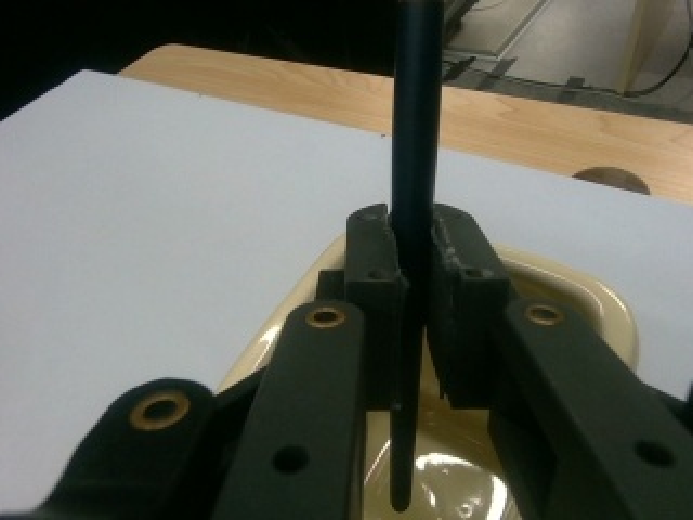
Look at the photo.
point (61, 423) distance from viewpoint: 0.25 m
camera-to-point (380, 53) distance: 1.59 m
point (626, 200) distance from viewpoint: 0.26 m
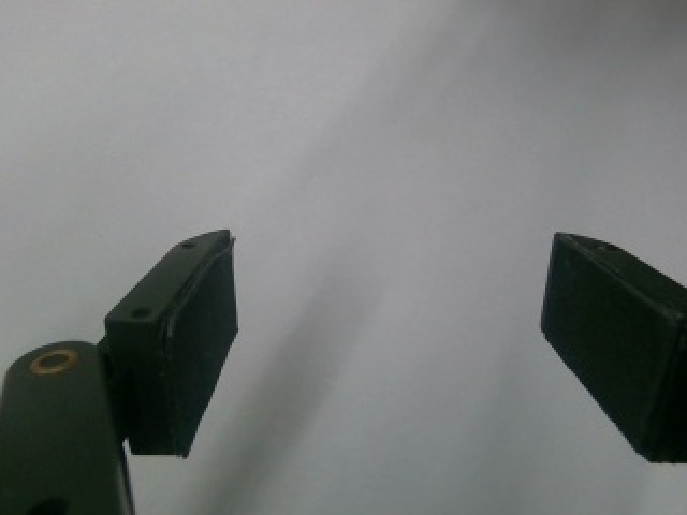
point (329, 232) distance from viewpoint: 0.17 m
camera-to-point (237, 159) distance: 0.18 m
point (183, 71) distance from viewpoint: 0.19 m
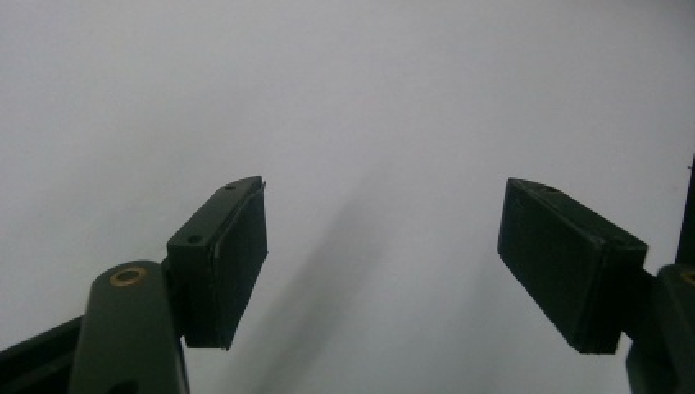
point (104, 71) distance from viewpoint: 0.18 m
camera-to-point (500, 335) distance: 0.15 m
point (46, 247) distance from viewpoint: 0.14 m
